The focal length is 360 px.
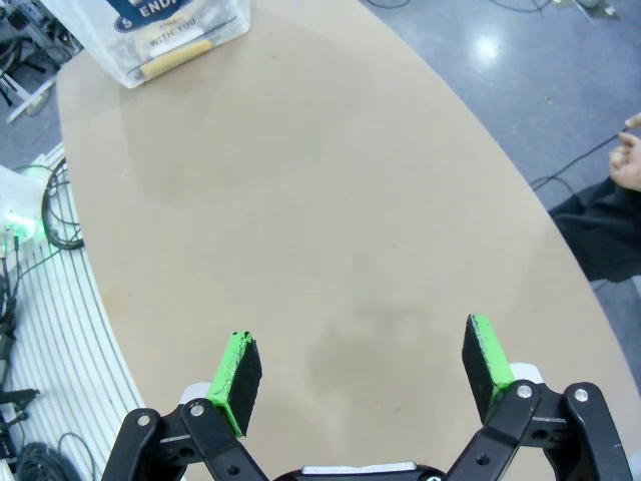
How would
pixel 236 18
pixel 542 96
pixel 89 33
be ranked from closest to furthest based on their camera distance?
1. pixel 89 33
2. pixel 236 18
3. pixel 542 96

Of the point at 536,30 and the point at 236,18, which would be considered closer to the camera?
the point at 236,18

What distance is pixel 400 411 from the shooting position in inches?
15.40

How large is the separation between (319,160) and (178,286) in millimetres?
250

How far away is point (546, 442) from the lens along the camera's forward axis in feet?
0.257

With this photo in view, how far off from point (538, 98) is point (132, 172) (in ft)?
5.445

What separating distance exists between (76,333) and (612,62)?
2.646 meters

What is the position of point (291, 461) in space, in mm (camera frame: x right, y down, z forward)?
(-40, 252, 376)

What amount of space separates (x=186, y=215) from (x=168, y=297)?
0.112m

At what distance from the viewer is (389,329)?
0.419m

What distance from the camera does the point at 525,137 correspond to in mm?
1332

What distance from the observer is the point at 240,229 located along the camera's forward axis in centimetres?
45.8

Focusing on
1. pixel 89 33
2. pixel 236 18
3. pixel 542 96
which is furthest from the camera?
pixel 542 96

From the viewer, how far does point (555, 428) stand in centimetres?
7.5

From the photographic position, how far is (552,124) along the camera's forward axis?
1.347 metres

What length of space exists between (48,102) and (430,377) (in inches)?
85.41

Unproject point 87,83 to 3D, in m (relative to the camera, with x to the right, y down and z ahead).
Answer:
(-0.465, -0.319, 0.553)

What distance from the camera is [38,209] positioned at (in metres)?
0.631

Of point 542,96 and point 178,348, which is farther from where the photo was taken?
point 542,96

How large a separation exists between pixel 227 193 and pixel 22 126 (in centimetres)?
191.9

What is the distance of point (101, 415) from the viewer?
49.6 centimetres

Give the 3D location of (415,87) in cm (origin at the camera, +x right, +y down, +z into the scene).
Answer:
(13.9, -24.7, 51.7)

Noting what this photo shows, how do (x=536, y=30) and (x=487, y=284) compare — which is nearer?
(x=487, y=284)
